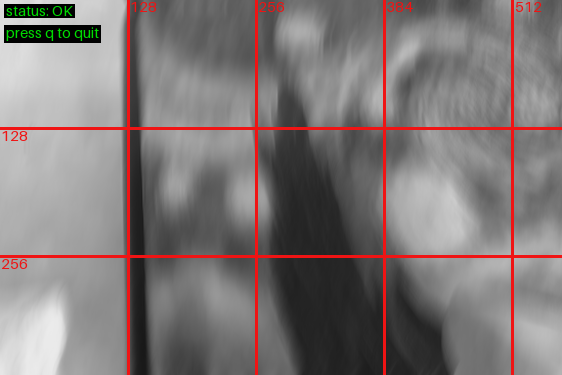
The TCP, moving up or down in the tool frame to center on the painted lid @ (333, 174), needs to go 0.011 meters up.
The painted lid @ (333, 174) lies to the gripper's right.
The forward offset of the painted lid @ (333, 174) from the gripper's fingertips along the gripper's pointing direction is 0.035 meters.
